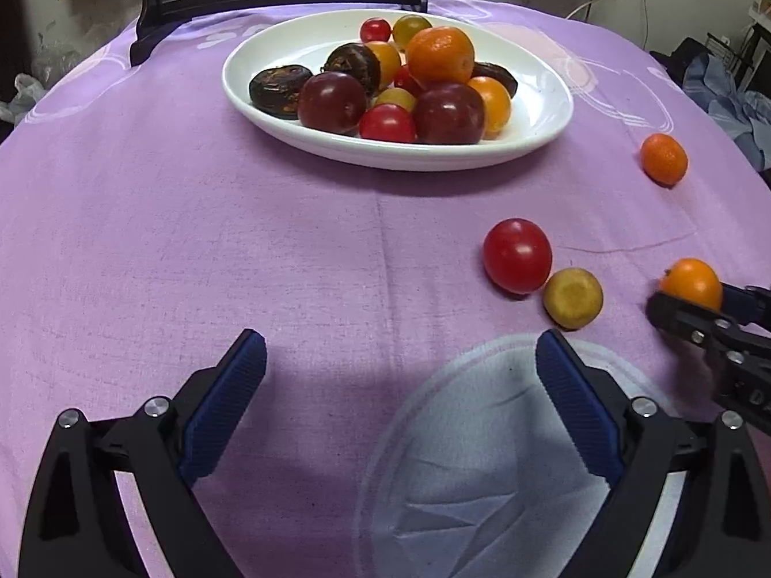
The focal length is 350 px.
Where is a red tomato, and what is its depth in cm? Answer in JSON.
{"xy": [515, 250], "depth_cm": 13.7}
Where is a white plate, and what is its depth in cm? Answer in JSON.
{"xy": [541, 107], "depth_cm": 23.8}
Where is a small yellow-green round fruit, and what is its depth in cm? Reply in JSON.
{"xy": [573, 294], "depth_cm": 13.2}
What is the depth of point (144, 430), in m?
0.06
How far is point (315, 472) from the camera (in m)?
0.10
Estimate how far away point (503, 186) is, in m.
0.20
